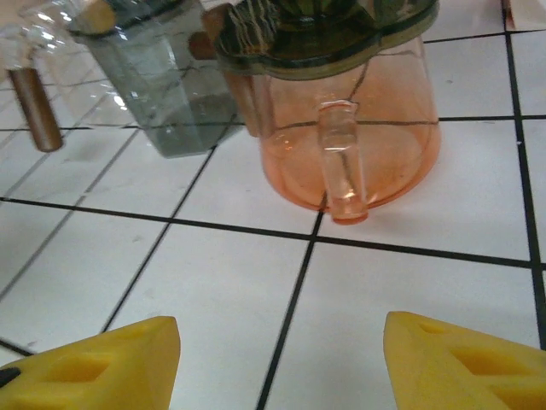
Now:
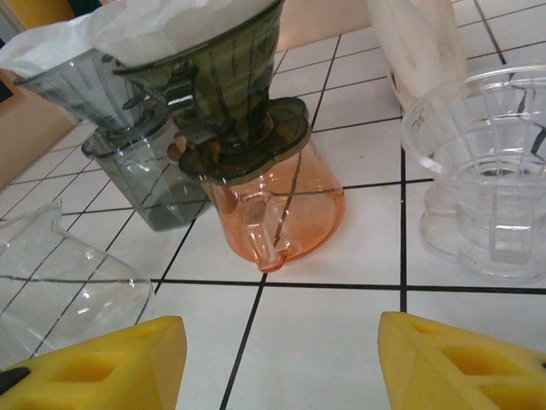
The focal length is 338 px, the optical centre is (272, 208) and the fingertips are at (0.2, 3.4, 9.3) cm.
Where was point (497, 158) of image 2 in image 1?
out of view
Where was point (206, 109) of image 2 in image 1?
out of view
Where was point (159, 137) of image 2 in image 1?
[181, 17]
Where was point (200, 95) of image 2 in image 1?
out of view
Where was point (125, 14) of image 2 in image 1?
out of view
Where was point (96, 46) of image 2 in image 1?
out of view
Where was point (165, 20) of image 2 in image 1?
out of view
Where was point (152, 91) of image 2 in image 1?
out of view
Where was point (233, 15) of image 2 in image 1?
out of view
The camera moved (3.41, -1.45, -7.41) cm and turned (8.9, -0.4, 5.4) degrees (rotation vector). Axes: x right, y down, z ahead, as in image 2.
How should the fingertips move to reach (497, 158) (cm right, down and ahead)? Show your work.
In image 1: out of view, so can't triangulate
Depth ≈ 22.1 cm
Right of the camera ≈ 14.9 cm
Down from the camera ≈ -3.3 cm
From the fingertips = (right, down, depth) - fingertips = (14.9, -3.3, 22.1) - (0.2, 3.4, 9.3) = (14.7, -6.7, 12.8) cm
Would closing now pinch that exact spot? no
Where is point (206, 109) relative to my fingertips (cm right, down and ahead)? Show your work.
In image 1: out of view, so can't triangulate
Depth ≈ 17.7 cm
Right of the camera = (x - centre x) · depth / focal length = (206 - 272) · 17.7 / 338 = -3.5 cm
Down from the camera = (y - centre y) · depth / focal length = (109 - 208) · 17.7 / 338 = -5.2 cm
From the fingertips = (right, down, depth) - fingertips = (-3.5, -5.2, 17.7) - (0.2, 3.4, 9.3) = (-3.7, -8.6, 8.4) cm
Would closing now pinch that exact spot? no
